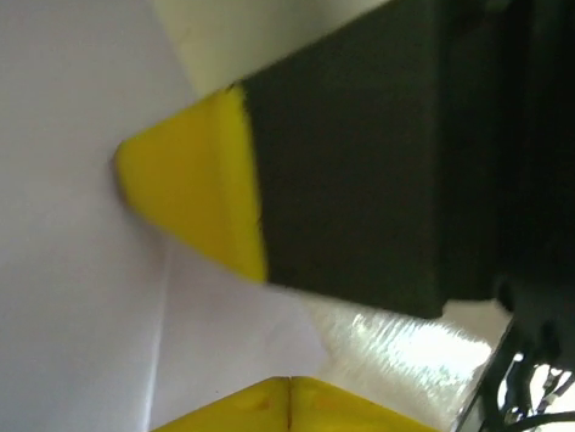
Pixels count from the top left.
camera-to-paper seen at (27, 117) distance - 0.090 m
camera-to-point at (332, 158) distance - 0.078 m
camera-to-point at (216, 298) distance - 0.129 m
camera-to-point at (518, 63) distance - 0.080 m
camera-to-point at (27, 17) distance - 0.088 m
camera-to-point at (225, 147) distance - 0.078 m
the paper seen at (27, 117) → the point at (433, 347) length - 0.202 m
